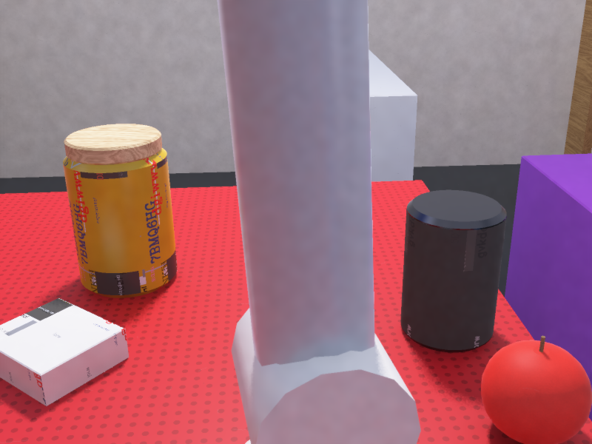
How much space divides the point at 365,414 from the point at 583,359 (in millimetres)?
1551

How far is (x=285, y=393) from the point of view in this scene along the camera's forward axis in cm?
28.3

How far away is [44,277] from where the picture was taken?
2.129ft

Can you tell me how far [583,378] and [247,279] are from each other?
0.23 meters

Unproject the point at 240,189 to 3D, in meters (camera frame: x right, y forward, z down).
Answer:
(-0.024, 0.285, -0.014)

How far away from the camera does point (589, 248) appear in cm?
161.6

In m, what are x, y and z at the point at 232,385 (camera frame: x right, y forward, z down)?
(-0.046, 0.487, 0.118)

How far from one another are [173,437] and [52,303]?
7.05 inches

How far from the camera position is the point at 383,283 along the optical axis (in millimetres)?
629

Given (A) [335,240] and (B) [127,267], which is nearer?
(A) [335,240]

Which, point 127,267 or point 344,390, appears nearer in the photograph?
point 344,390

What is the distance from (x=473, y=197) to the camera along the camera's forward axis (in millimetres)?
523

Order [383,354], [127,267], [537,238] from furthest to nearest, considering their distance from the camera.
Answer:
[537,238]
[127,267]
[383,354]

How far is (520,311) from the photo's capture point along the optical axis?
6.784 ft

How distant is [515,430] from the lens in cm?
40.6

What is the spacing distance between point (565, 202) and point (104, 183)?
57.07 inches

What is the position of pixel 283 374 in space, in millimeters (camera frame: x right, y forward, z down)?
(-6, 294, 66)

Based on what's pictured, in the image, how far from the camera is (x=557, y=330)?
1.81 meters

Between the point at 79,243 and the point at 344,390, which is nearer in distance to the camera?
the point at 344,390

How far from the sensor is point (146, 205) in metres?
0.58

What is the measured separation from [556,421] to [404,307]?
163 mm

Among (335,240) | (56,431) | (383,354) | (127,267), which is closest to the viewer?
(335,240)

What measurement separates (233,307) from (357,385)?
12.35 inches
